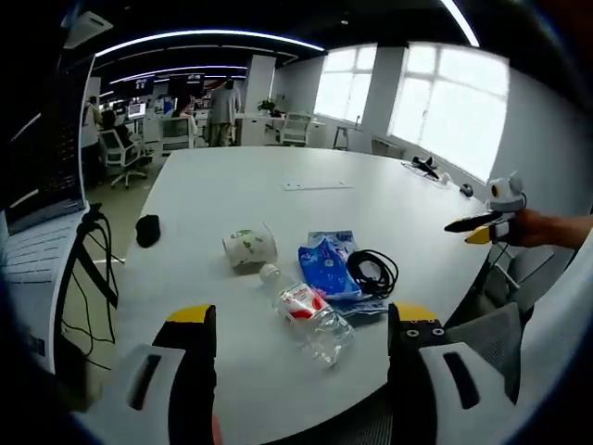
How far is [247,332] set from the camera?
0.771 ft

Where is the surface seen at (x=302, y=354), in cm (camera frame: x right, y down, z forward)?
(0.0, 18.1, 22.0)

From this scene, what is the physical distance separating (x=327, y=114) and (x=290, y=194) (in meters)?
4.323

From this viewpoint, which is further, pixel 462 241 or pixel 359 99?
pixel 359 99

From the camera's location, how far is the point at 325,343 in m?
0.235

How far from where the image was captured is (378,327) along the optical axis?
0.881 feet

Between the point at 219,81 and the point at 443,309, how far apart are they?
24.052 feet

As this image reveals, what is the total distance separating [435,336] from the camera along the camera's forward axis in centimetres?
6.1

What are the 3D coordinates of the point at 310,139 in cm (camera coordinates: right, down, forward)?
(15.8, -154.1, 348.0)

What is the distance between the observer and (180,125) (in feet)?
6.157

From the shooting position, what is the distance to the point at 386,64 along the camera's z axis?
2.325 metres

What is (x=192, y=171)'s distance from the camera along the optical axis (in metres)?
0.653

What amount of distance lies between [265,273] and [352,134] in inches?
67.06

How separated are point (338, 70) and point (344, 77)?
301 mm

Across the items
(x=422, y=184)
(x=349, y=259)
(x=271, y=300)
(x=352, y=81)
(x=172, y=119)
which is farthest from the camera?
(x=352, y=81)

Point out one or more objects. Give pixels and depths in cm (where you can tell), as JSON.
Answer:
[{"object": "coiled black cable", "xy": [372, 272]}, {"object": "pale roll", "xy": [250, 247], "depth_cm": 31.1}, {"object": "large white table", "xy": [306, 199], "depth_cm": 59.7}, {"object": "blue packet", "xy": [326, 266], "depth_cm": 33.9}, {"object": "clear plastic bottle", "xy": [306, 314]}]

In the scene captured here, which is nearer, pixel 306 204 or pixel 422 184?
pixel 306 204

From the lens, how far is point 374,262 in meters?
0.386
